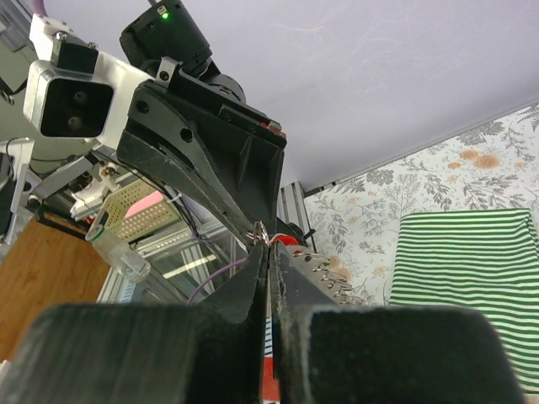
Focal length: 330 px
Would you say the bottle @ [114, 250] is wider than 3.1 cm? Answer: Yes.
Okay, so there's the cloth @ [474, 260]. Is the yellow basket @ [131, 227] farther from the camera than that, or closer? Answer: Farther.
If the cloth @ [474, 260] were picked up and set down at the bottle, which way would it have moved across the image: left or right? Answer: Left.
